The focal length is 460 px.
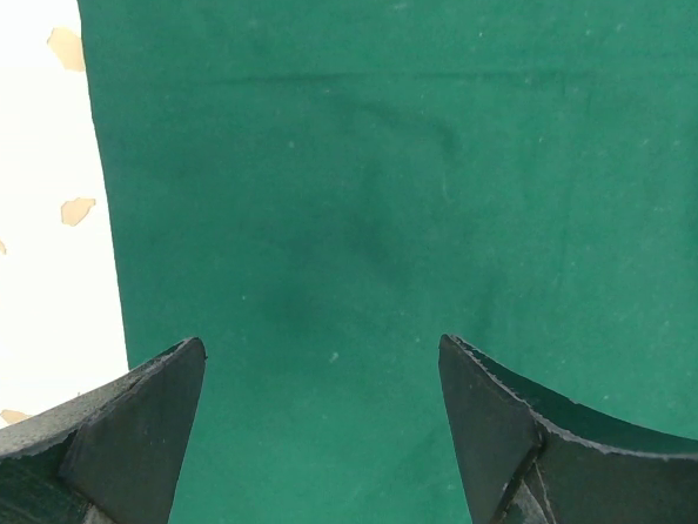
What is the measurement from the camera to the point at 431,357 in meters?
0.228

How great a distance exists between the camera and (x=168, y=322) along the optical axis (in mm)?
226

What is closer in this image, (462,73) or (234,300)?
(462,73)

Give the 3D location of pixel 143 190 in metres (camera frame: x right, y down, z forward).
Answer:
(-0.095, -0.033, 0.211)

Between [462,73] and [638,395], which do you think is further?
[638,395]

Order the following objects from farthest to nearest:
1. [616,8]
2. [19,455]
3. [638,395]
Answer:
[638,395] → [616,8] → [19,455]

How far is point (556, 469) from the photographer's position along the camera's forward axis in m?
0.070

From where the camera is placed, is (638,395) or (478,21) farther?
(638,395)

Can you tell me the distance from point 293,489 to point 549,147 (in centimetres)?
21.7

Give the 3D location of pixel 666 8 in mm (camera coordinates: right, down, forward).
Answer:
(133, -106, 192)

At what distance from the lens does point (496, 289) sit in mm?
220

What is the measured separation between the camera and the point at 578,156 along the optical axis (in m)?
0.206

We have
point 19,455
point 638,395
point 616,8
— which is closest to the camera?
point 19,455

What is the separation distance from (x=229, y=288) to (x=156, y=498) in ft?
0.402

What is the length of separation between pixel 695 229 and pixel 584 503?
0.667 feet

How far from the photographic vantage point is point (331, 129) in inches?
8.05

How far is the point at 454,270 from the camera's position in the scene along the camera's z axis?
21.8 cm

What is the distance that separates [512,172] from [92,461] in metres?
0.191

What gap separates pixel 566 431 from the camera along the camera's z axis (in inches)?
2.90

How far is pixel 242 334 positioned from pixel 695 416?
0.772 feet

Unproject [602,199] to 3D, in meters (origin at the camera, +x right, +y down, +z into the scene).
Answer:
(0.116, -0.029, 0.210)

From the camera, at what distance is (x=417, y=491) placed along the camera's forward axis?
245mm

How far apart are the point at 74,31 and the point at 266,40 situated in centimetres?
8.3
